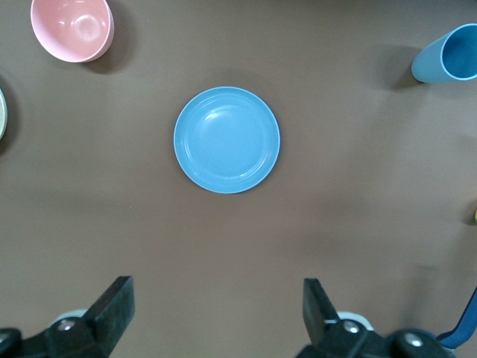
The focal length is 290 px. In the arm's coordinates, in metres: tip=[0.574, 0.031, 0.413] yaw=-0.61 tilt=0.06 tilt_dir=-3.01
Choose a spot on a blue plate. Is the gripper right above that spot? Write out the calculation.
Blue plate: pixel (227, 139)
Where the gripper would land: (242, 177)
Gap right in the image ≈ -0.029 m
Gap up in the image ≈ 0.075 m
Image right, in the arm's axes = (cos(yaw), sin(yaw)) = (cos(-0.61), sin(-0.61)) = (0.820, -0.573)
Image up, in the arm's axes = (-sin(yaw), cos(yaw)) = (0.573, 0.820)
Move = gap right × image right + gap up × image up = -0.029 × (0.820, -0.573) + 0.075 × (0.573, 0.820) = (0.019, 0.078) m
Target = tip + move = (0.574, 0.031) + (0.019, 0.078) = (0.593, 0.109) m
Length of the move = √(0.019² + 0.078²) = 0.080 m
Lined up (within 0.02 m)? 0.080 ≥ 0.02, so no
